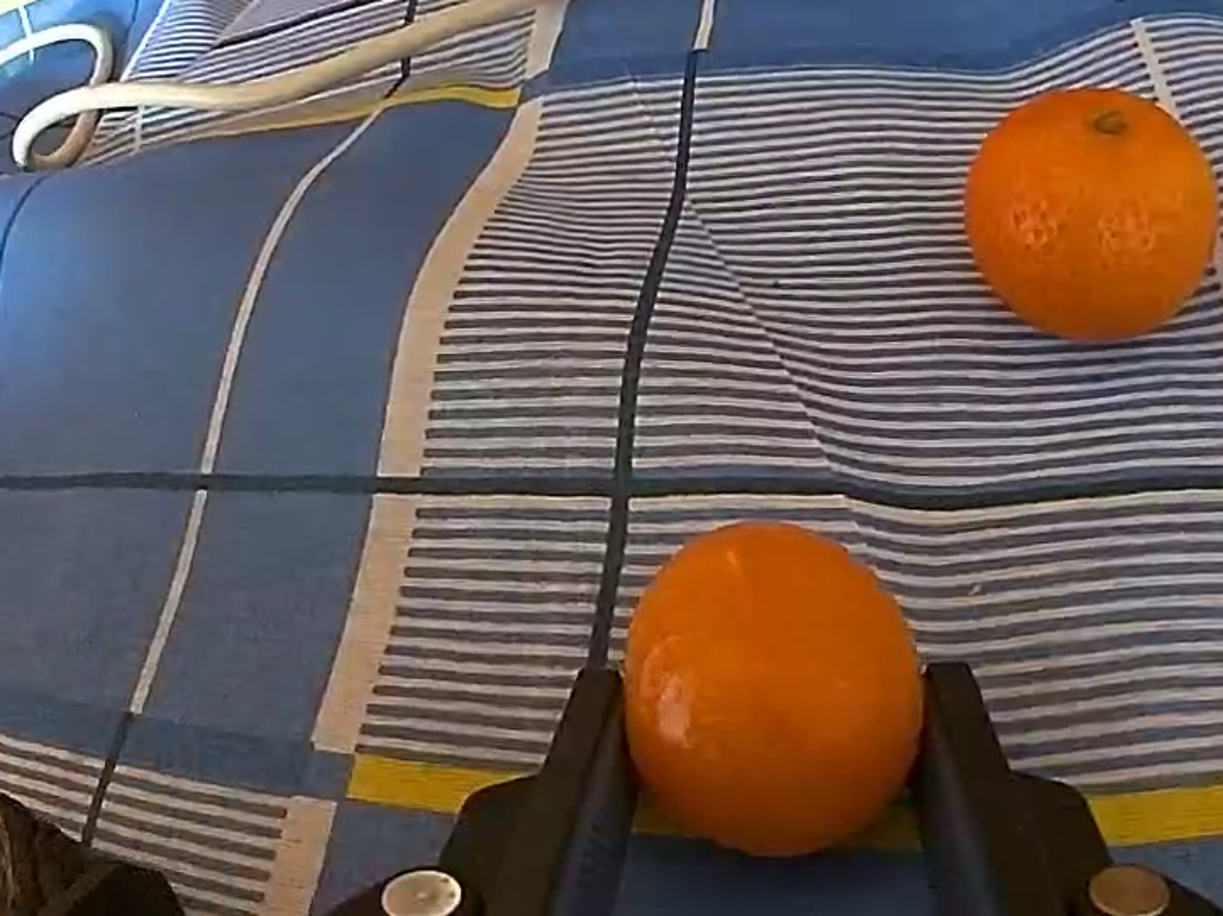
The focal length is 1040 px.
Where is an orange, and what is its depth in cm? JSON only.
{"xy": [769, 662], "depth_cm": 10.3}
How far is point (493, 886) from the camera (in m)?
0.080
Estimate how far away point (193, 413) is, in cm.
17.3
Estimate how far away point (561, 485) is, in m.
0.152
